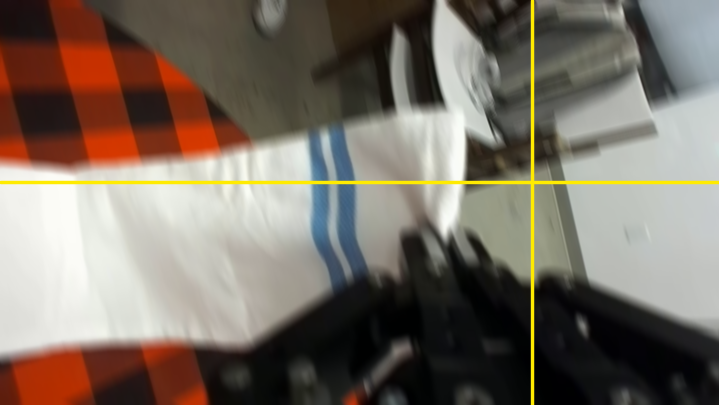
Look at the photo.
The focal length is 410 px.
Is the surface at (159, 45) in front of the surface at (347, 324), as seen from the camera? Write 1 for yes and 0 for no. 0
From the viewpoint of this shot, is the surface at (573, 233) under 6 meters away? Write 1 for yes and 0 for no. 1
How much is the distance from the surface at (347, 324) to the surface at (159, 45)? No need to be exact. The distance is about 1.4 meters.
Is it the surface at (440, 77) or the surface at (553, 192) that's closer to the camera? The surface at (440, 77) is closest.
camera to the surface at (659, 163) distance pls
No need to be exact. Roughly 2.7 meters.
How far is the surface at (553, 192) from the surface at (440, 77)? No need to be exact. Just about 2.2 meters.
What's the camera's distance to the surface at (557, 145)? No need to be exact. About 1.1 meters.
